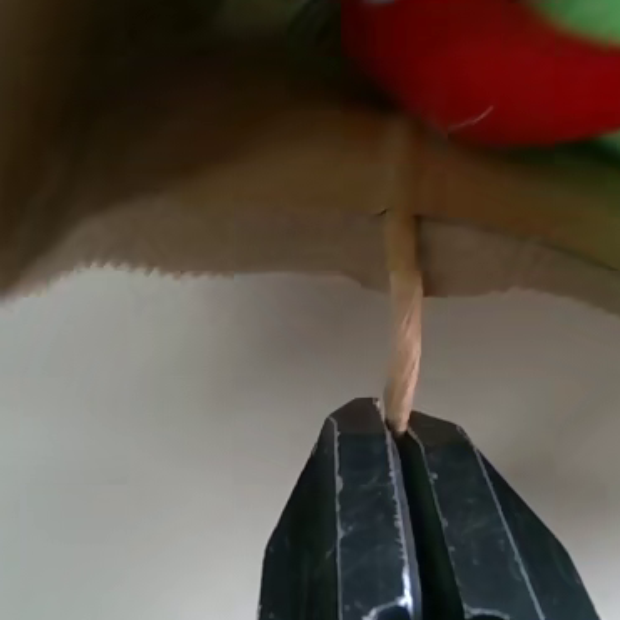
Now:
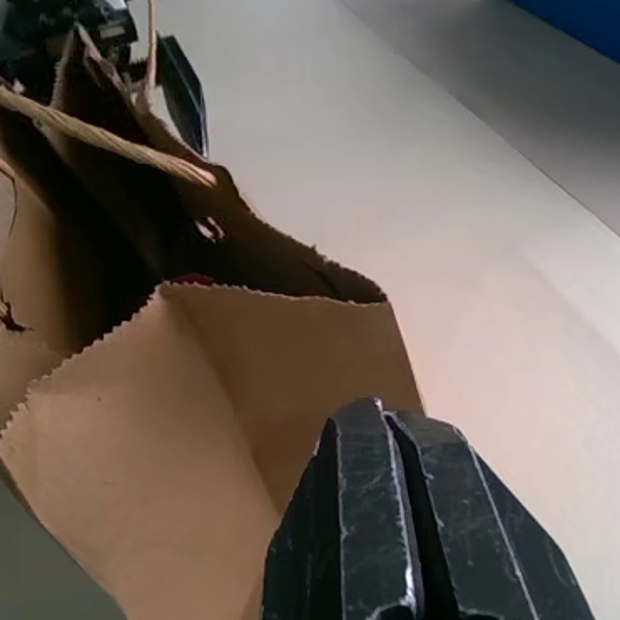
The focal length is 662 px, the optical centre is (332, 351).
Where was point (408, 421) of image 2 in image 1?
on the gripper
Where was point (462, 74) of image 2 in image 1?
out of view
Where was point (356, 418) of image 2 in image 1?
on the gripper
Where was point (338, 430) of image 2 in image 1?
on the gripper
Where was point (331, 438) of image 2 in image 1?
on the gripper
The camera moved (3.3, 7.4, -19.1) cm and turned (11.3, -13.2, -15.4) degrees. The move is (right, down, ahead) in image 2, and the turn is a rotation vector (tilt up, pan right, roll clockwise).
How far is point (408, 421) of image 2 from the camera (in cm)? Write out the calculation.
In image 1: it moves with the camera, so can't triangulate
Estimated depth: about 8.2 cm
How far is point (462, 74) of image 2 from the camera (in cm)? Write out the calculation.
In image 1: out of view, so can't triangulate
Estimated depth: about 44.3 cm
